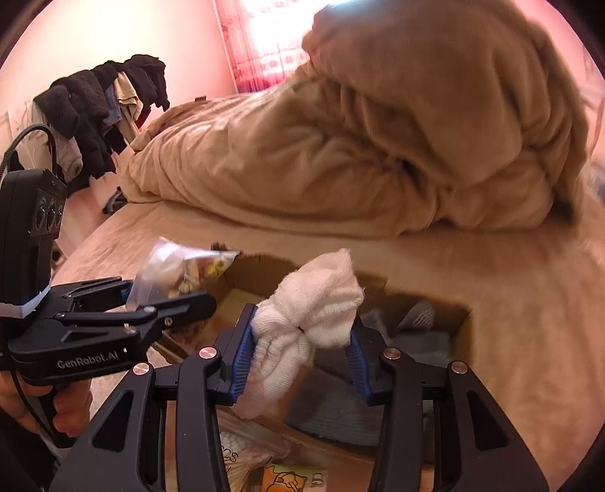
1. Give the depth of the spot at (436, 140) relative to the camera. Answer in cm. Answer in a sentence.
The spot at (436, 140) sits 20.1 centimetres from the camera.
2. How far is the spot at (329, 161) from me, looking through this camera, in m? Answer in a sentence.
The camera is separated from the spot at (329, 161) by 0.298 metres.
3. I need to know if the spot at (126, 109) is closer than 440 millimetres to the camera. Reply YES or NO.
NO
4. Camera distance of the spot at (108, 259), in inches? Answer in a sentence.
The spot at (108, 259) has a depth from the camera of 15.7 inches.
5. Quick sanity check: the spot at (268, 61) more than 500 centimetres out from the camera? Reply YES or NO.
NO
